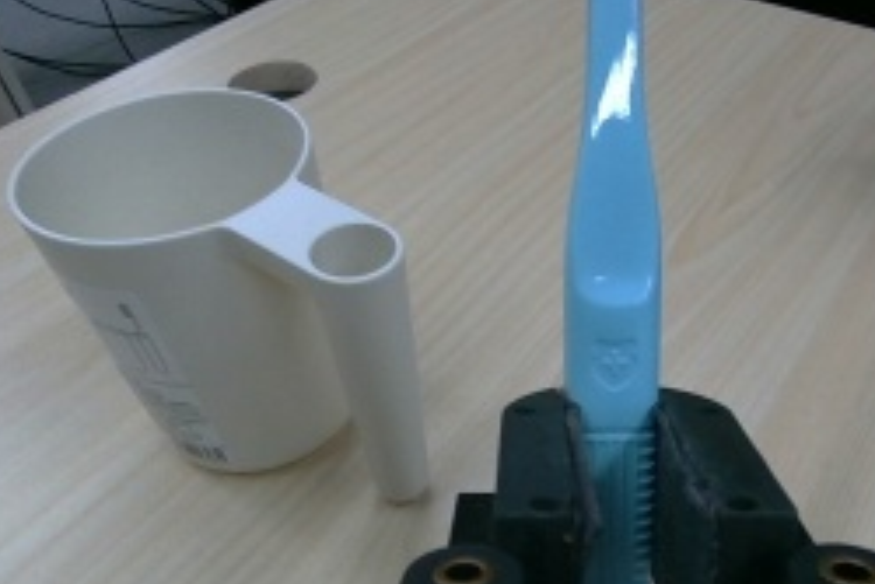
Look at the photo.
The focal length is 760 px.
<question>With the gripper at the image centre, which of its sides is more likely to bump the cup, right or left?</question>
<answer>Left.</answer>
<question>Of the left or right border of the picture, which does the cup sit nearer to?</question>
<answer>Left.</answer>
